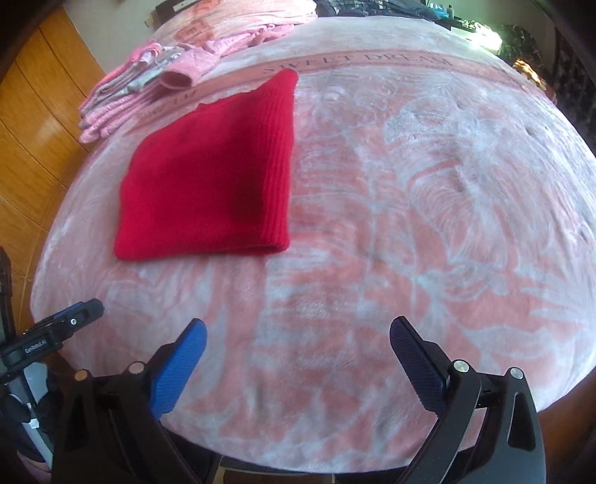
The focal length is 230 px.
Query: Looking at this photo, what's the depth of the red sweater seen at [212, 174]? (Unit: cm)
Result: Maybe 19.1 centimetres.
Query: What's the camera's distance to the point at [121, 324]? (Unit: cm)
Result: That's 18.3 centimetres.
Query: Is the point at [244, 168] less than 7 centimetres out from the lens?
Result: no
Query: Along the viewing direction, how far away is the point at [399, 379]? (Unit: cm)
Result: Estimated at 11.7 centimetres.
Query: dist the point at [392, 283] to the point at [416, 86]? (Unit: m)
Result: About 0.356 metres apart.
